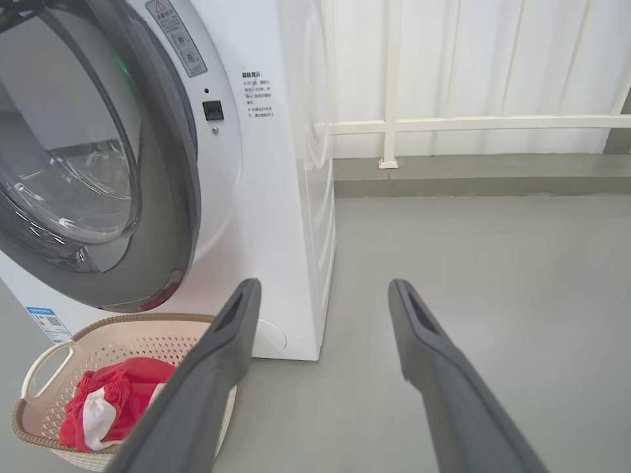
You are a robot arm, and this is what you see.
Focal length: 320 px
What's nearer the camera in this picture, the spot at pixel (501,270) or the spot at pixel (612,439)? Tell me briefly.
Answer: The spot at pixel (612,439), I think.
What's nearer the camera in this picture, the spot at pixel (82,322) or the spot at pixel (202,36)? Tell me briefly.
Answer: The spot at pixel (202,36), I think.
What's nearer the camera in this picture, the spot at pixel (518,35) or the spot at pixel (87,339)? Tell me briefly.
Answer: The spot at pixel (87,339), I think.
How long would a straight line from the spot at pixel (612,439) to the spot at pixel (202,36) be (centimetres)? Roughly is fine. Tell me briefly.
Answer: It comes to 80 cm.
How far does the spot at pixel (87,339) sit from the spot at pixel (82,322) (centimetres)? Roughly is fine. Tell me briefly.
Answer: Just about 10 cm.
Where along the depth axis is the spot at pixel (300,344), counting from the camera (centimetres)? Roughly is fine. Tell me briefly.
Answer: About 58 cm.
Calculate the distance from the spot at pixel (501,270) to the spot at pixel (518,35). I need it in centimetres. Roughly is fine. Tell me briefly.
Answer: Roughly 84 cm in a straight line.
